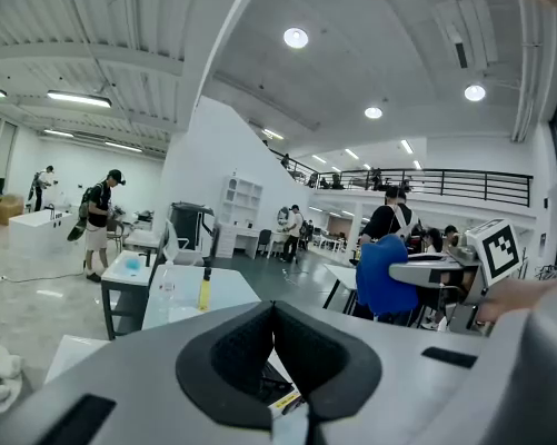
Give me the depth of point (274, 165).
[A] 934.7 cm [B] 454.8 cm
[B] 454.8 cm
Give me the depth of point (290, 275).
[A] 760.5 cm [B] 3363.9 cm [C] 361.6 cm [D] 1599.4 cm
[C] 361.6 cm
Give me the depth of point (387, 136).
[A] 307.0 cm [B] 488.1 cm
[B] 488.1 cm
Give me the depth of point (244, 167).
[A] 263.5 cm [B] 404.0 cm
[B] 404.0 cm
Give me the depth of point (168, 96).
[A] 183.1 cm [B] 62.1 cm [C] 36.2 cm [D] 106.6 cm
[A] 183.1 cm
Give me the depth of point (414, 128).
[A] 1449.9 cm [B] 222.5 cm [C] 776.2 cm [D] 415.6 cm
[D] 415.6 cm
